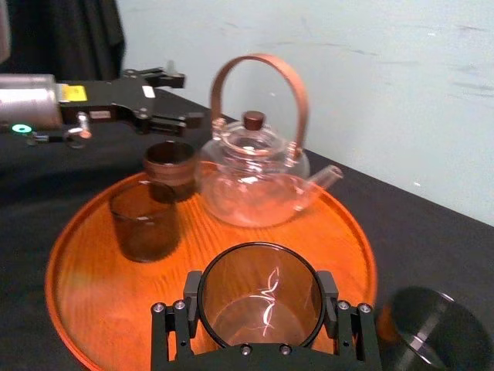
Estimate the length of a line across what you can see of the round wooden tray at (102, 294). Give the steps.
Physical span ≈ 33.3 cm
Edge pixels: (47, 300), (347, 211)
Apparent span = √((347 − 47)² + (300 − 211)²) = 313 px
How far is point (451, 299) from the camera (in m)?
0.236
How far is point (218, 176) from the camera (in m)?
0.355
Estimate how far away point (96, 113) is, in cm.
33.6
